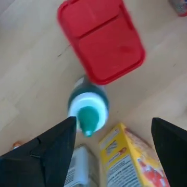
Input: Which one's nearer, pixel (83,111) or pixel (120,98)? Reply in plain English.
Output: Pixel (83,111), I think.
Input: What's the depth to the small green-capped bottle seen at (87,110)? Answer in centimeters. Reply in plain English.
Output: The small green-capped bottle seen at (87,110) sits about 11.3 centimeters away.
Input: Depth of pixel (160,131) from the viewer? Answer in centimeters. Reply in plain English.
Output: Looks like 9.1 centimeters.
